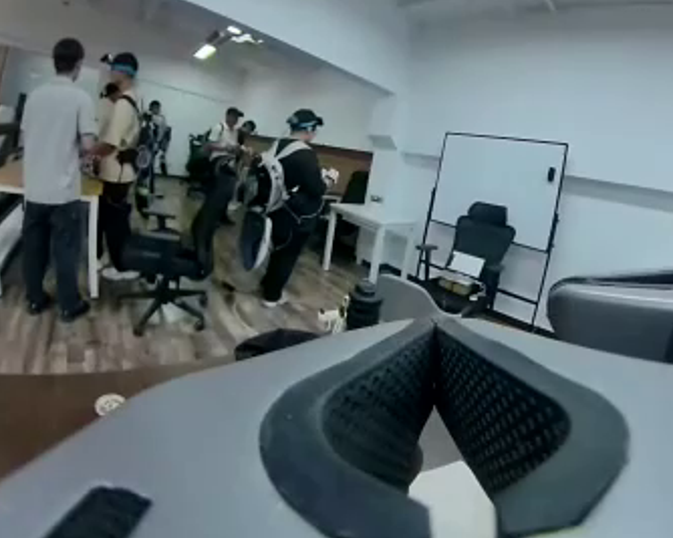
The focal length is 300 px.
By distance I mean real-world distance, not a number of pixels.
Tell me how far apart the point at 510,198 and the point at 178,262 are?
97.45 inches

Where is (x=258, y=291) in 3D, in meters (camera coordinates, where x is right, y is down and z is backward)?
(-0.676, 0.204, -2.841)

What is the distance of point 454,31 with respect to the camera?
240.9 centimetres

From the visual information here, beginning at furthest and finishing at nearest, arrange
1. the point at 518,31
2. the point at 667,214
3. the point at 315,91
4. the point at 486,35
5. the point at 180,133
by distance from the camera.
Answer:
the point at 180,133 > the point at 315,91 > the point at 486,35 > the point at 518,31 > the point at 667,214

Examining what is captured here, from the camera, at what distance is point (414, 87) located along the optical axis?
9.685 feet

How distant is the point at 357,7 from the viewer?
2.299 m

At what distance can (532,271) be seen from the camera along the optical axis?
224.1 cm

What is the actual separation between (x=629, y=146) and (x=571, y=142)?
488mm

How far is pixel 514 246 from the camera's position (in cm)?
233.1

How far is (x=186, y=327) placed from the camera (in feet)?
6.989

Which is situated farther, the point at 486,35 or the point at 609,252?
the point at 486,35

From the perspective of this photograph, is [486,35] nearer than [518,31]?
No

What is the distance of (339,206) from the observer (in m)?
3.323

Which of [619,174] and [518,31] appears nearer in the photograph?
[619,174]

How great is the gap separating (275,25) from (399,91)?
161.3 centimetres

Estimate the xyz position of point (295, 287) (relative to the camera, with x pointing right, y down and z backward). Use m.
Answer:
(-0.386, 0.173, -3.042)

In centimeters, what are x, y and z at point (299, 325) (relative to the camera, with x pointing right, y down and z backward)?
(-28.0, 42.2, -243.2)

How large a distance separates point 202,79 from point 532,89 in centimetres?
589.2

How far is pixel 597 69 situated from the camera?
1471 millimetres

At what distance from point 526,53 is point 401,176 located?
192.2 cm

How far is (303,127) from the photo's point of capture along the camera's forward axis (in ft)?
7.065

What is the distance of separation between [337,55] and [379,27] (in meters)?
0.682

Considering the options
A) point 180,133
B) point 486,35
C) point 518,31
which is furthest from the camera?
point 180,133
